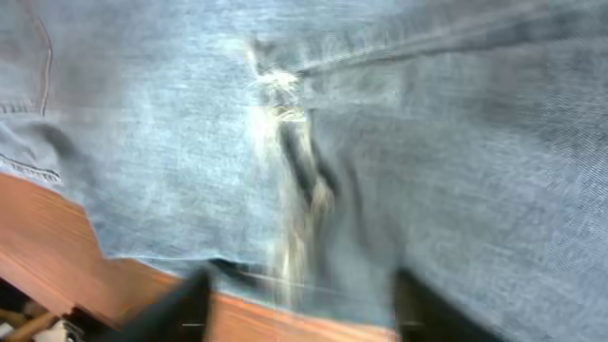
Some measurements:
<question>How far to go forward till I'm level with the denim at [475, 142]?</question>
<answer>Approx. 0.066 meters.</answer>
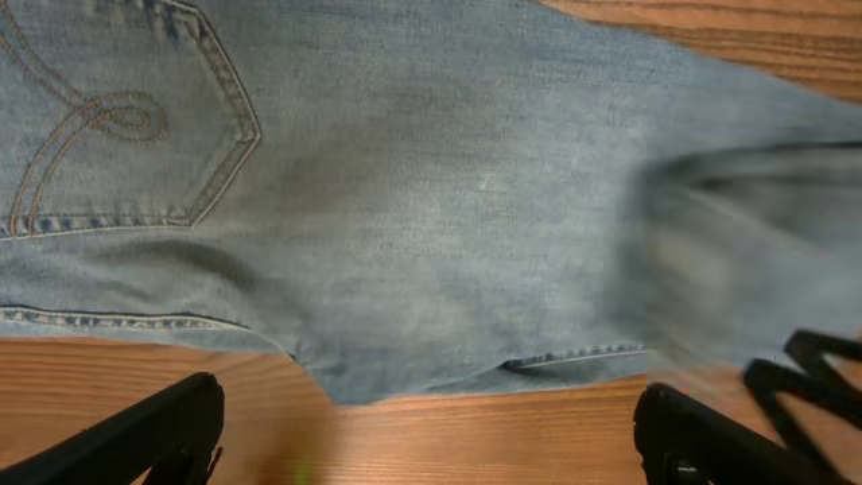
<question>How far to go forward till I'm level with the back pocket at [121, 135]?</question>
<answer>Approx. 0.151 meters.</answer>
